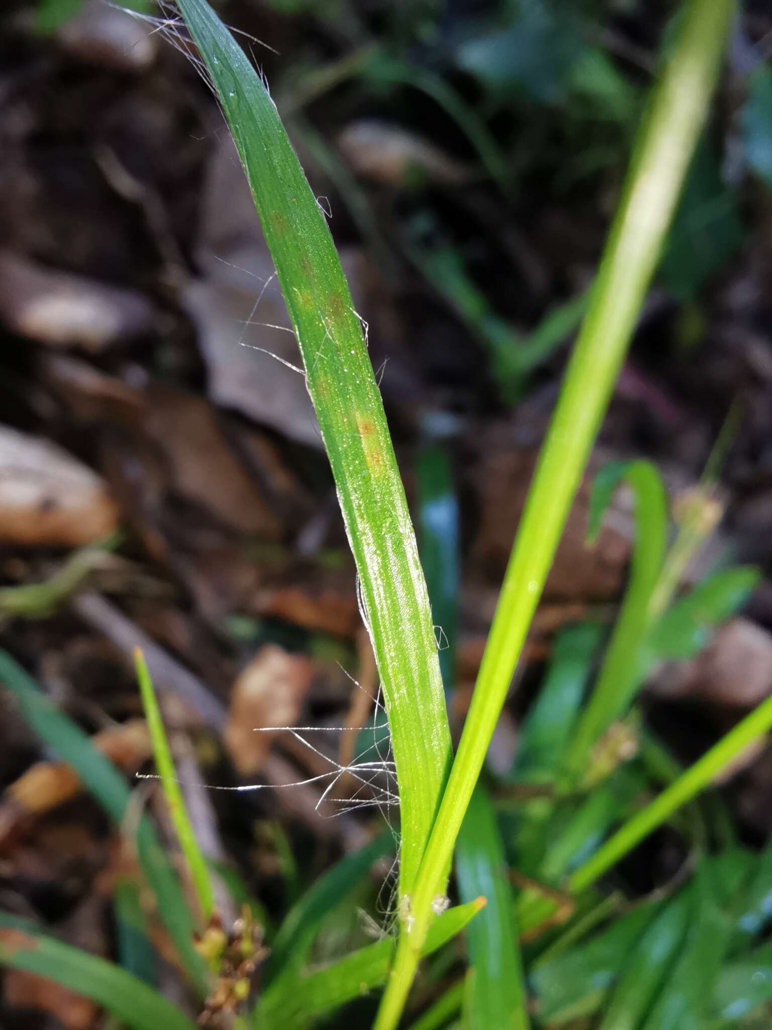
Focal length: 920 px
(1) farther from camera: the long green stem at pixel [173, 790] or the dry brown leaf at pixel [205, 461]?
Solution: The dry brown leaf is further away.
(2) For a two-finger grasp, how wide is the dead leaf fragment at pixel [395, 155]?
Solution: roughly 15 millimeters
(3) From where the camera stands, is the dead leaf fragment at pixel [395, 155] or the blurred green leaf at pixel [630, 614] closer?
Solution: The blurred green leaf is in front.
